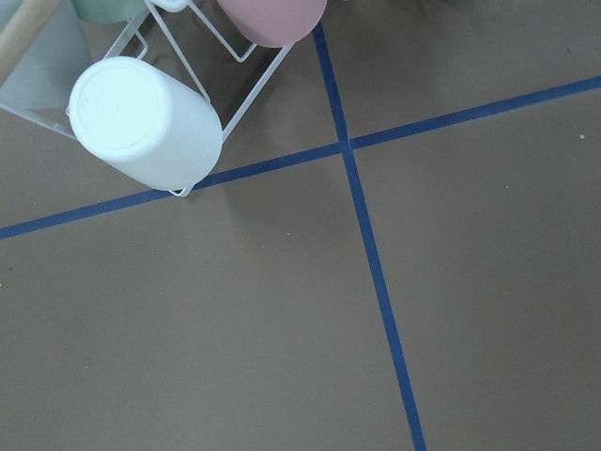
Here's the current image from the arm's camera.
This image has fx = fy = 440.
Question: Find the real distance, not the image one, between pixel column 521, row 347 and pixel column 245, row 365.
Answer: Around 0.247 m, point to point.

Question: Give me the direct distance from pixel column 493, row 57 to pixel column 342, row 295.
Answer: About 0.252 m apart.

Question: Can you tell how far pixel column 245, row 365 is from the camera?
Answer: About 0.402 m.

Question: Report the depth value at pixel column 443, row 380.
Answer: It's roughly 0.388 m from the lens.

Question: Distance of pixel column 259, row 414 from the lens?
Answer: It's 0.400 m away.

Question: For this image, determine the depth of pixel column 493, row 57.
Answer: About 0.389 m from the camera.

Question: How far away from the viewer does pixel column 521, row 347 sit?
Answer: Somewhere near 0.383 m.

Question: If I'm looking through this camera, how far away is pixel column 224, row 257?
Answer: I'd estimate 0.405 m.

